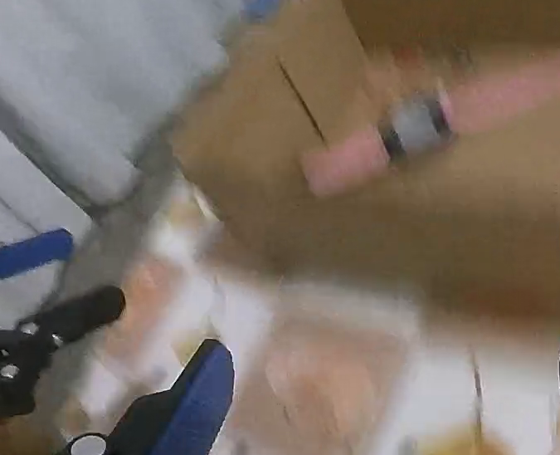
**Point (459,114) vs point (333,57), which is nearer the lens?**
point (459,114)

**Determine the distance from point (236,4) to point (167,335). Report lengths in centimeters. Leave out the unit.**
162.3

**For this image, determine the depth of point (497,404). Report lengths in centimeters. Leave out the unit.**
23.0

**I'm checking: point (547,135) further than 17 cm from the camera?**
yep

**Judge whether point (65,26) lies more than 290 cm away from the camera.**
nope

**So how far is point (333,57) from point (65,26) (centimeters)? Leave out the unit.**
113.7

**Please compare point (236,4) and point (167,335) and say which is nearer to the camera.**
point (167,335)

